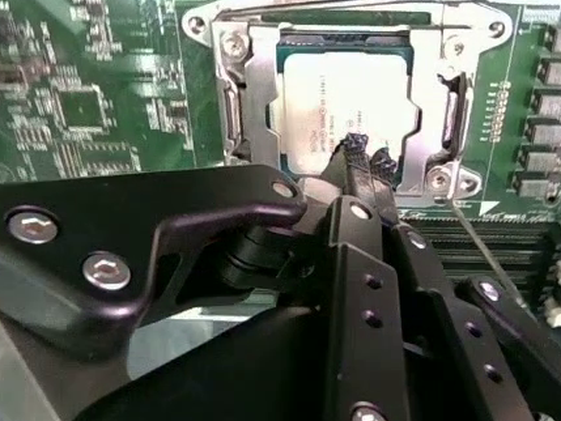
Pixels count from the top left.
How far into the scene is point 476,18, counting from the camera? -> 15.5 cm
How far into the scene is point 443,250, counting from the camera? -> 20.1 cm
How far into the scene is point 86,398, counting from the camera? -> 6.7 cm
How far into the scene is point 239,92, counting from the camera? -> 17.2 cm
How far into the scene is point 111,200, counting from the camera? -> 8.5 cm
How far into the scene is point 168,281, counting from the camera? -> 9.7 cm
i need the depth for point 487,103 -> 16.9 cm
